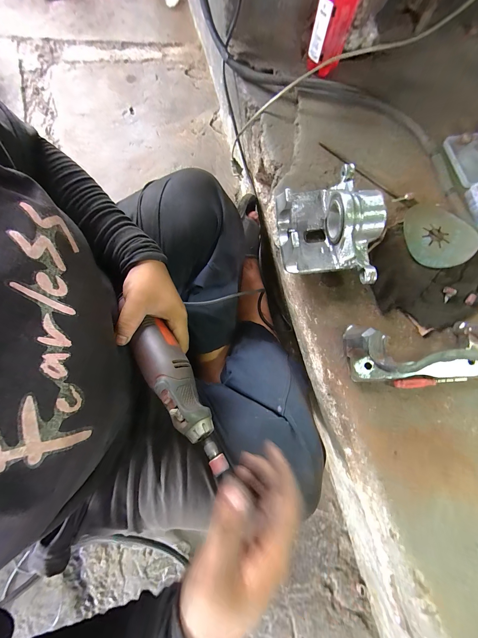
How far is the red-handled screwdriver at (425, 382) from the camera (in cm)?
32.4
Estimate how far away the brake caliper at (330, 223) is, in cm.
33.5
